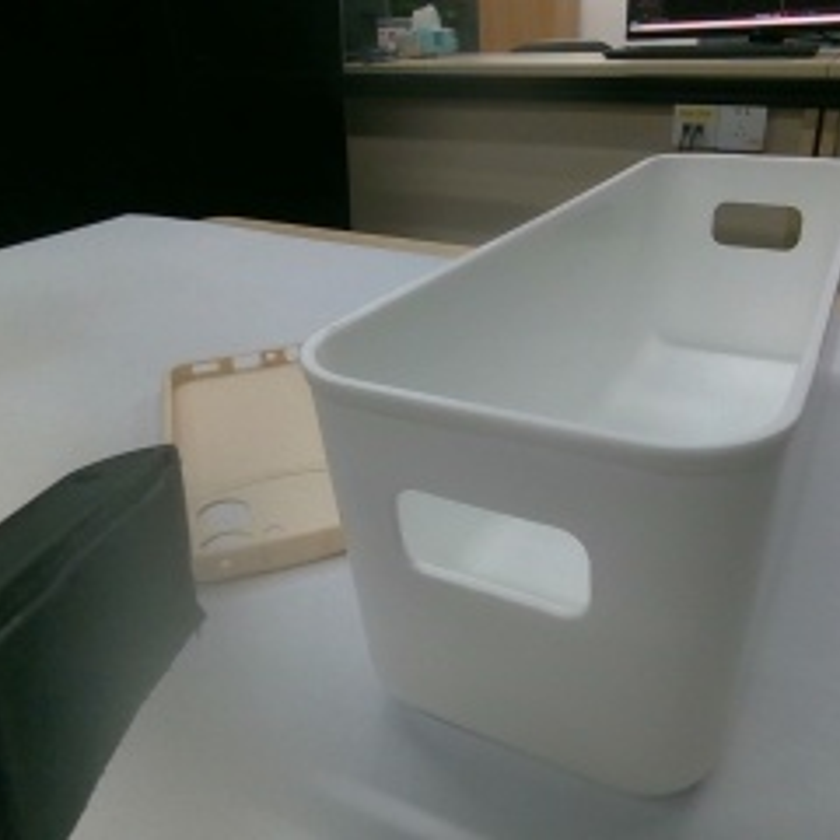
**What gripper opening do I need for the long white bin? Round it. Say it as you would aloud.**
nine centimetres

**Given the long white bin and the beige phone case, return the one farther from the camera.**
the beige phone case

**The beige phone case @ column 243, row 463 from the long white bin @ column 572, row 435, distance? Round it. Say it as you would aloud.**
twenty-one centimetres

